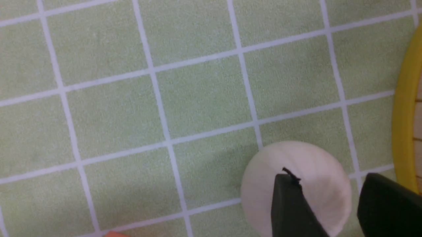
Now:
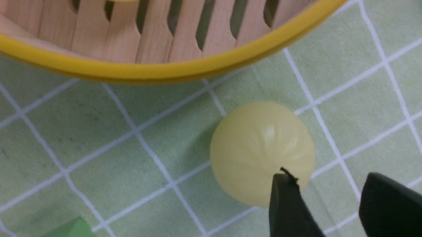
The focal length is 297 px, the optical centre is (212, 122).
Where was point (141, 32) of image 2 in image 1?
out of view
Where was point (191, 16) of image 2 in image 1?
out of view
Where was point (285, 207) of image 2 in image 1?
on the gripper
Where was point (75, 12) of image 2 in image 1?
out of view
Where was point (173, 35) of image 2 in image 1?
out of view
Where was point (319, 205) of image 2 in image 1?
out of view
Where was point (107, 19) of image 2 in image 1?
out of view
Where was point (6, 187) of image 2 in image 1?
out of view
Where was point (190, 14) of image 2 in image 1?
out of view
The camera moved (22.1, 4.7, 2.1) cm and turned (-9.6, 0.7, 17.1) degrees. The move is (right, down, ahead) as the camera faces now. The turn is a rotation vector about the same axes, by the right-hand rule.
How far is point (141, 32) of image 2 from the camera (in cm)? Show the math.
Match in image 1: out of view, so can't triangulate
Depth by eye ≈ 13.6 cm
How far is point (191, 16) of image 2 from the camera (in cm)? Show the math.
Match in image 1: out of view, so can't triangulate
Depth by eye ≈ 13.5 cm
